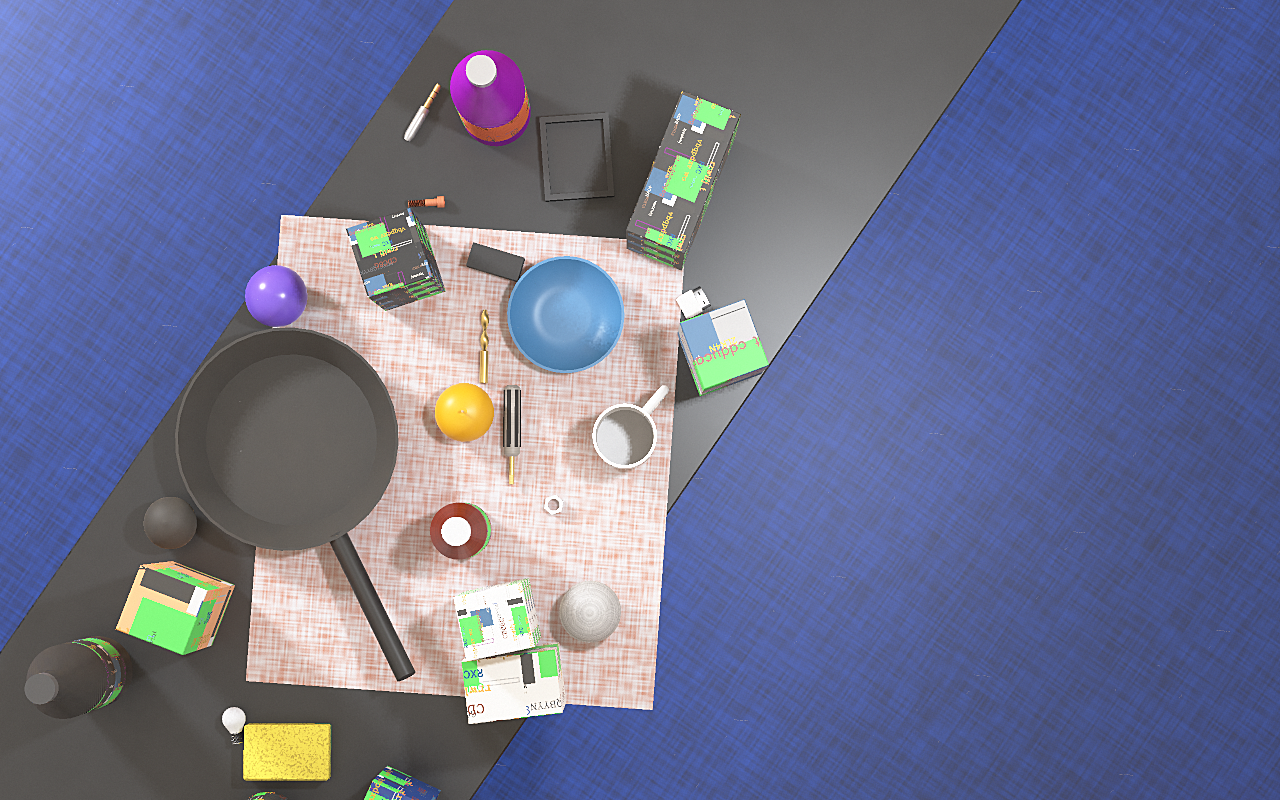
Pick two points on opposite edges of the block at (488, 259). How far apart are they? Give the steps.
Actual span ~ 5.9 cm
Edges: (469, 254), (521, 269)
Span in the image = sqrt((521 - 469)**2 + (269 - 254)**2) = 54 px
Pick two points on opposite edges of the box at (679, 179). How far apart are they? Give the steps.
Actual span ~ 6.7 cm
Edges: (651, 168), (712, 192)
Span in the image = sqrt((712 - 651)**2 + (192 - 168)**2) = 66 px
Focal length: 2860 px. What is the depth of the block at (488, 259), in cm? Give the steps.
Distance from the camera = focal length * actual span / span in the image = 2860 * 5.9 / 54 = 312.5 cm
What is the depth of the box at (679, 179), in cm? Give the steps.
Distance from the camera = focal length * actual span / span in the image = 2860 * 6.7 / 66 = 290.3 cm
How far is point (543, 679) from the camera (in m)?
2.937
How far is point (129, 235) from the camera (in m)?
3.761
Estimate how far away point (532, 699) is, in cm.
293.6
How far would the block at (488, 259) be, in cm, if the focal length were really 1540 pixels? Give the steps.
Distance from the camera = focal length * actual span / span in the image = 1540 * 5.9 / 54 = 168.3 cm
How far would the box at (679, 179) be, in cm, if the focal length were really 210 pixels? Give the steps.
Distance from the camera = focal length * actual span / span in the image = 210 * 6.7 / 66 = 21.3 cm
